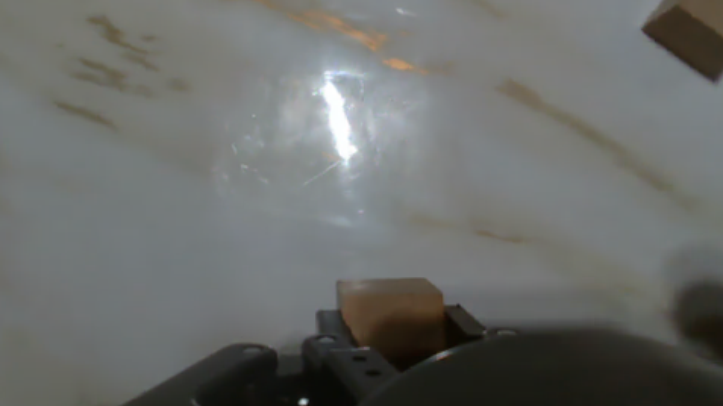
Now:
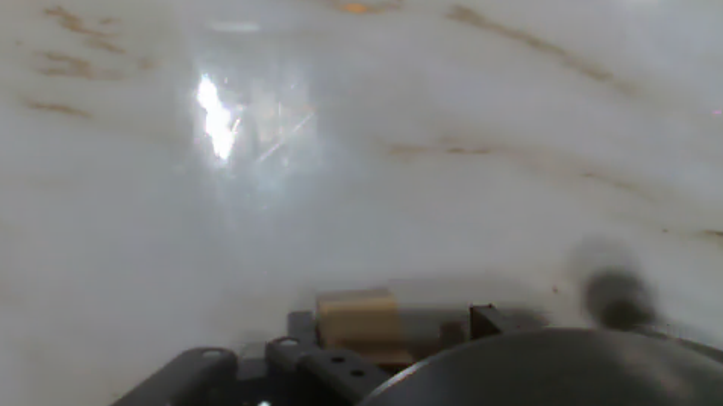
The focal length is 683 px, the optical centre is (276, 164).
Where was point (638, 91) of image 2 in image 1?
[698, 209]
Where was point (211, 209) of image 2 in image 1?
[213, 245]
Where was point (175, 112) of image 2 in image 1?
[196, 140]
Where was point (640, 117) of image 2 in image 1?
[694, 238]
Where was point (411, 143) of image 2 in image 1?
[433, 217]
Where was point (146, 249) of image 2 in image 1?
[142, 272]
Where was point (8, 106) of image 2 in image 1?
[38, 105]
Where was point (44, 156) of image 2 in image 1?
[63, 160]
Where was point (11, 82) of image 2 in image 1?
[46, 81]
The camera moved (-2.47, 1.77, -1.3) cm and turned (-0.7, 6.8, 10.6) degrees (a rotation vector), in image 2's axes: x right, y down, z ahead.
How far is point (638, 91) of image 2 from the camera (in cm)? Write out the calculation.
Same point in image 1: (698, 209)
Lens distortion: small
Corrected for the turn = (698, 209) rotated by (0.7, -6.8, -10.6) degrees = (594, 132)
Parallax in x = 594 − 638 = -44 px
Pixels from centre = 594 − 276 = 318 px
Depth = (focal length × move right − pixels from centre × move ahead) / parallax = (683 × (-2.47) − 318 × (-1.3)) / (-44) = (-1687.01 − (-413.4)) / (-44) = -1273.61 / (-44) = 28.9 cm
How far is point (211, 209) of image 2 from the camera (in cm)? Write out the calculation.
Same point in image 1: (213, 245)
Lens distortion: small
Corrected for the turn = (213, 245) rotated by (0.7, -6.8, -10.6) degrees = (146, 256)
Parallax in x = 146 − 211 = -65 px
Pixels from centre = 146 − 276 = -130 px
Depth = (focal length × move right − pixels from centre × move ahead) / parallax = (683 × (-2.47) − (-130) × (-1.3)) / (-65) = (-1687.01 − 169) / (-65) = -1856.01 / (-65) = 28.6 cm
